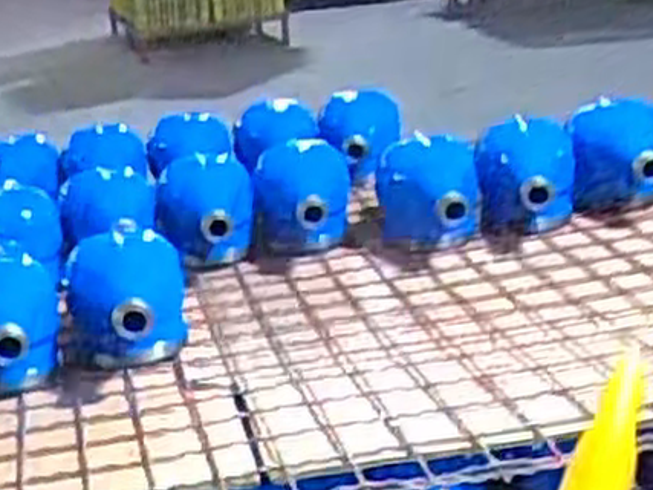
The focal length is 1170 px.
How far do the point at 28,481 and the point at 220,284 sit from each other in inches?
15.09

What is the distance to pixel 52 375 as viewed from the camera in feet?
2.765

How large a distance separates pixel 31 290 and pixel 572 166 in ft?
1.631

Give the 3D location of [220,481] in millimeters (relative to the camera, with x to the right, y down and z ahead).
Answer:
(-61, 137, 675)

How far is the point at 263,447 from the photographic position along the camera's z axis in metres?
0.702

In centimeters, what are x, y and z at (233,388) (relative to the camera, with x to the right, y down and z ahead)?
(-6.5, 9.9, 80.8)

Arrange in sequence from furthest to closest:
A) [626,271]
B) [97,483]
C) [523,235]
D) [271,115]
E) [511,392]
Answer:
[271,115]
[523,235]
[626,271]
[511,392]
[97,483]

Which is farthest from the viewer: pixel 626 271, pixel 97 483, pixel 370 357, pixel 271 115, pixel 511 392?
pixel 271 115

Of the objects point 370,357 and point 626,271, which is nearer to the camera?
point 370,357

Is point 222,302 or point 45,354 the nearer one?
point 45,354

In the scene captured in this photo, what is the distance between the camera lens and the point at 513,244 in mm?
1060

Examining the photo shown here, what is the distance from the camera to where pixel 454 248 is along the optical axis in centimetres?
106.4

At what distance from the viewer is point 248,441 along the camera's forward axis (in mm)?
718

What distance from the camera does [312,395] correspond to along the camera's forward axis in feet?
2.527

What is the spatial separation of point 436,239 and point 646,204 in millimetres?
189

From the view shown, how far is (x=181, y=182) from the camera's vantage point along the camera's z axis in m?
1.085

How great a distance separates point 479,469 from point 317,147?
0.513 m

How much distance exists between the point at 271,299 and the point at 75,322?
0.185m

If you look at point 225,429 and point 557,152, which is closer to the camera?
point 225,429

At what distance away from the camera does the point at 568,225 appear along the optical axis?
1.072 m

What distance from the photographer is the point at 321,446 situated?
702 millimetres

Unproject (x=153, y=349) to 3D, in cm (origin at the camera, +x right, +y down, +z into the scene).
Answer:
(-12.9, 7.8, 86.6)

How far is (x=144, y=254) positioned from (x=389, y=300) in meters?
0.202
